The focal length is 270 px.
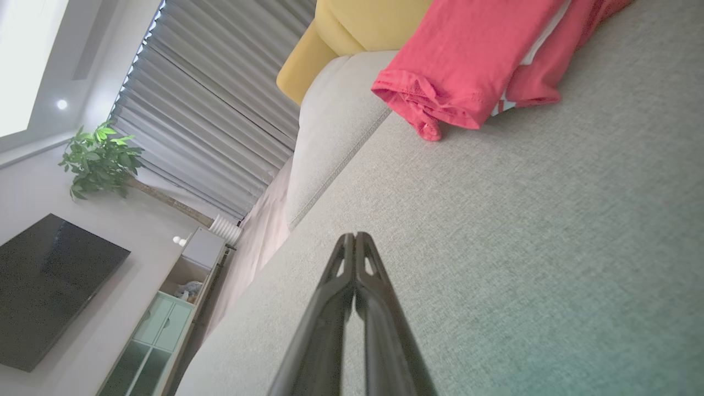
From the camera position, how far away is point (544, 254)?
132 millimetres

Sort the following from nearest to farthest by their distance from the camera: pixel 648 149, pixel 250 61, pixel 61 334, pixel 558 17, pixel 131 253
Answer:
pixel 648 149, pixel 558 17, pixel 61 334, pixel 131 253, pixel 250 61

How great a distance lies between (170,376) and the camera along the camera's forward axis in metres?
1.819

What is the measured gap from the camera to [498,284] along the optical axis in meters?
0.142

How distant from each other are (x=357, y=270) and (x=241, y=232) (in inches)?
144.91

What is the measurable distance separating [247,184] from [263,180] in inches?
9.26

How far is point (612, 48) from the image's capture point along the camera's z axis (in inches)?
6.18

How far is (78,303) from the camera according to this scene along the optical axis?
1906mm

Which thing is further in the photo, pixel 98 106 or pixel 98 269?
pixel 98 106

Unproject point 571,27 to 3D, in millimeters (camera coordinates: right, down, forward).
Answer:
(137, -120, 162)

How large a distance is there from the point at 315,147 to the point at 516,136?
2.035ft

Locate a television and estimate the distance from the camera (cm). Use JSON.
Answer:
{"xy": [50, 286], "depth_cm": 185.2}

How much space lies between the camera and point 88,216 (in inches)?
99.38

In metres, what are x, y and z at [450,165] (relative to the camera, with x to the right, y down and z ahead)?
(0.077, -0.043, 0.214)

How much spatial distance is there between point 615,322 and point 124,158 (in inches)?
147.28

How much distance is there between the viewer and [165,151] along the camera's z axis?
3.515 m

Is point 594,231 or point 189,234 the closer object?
point 594,231

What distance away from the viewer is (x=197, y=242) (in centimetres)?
279.9

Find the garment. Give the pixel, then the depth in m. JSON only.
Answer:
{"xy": [473, 61], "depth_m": 0.191}
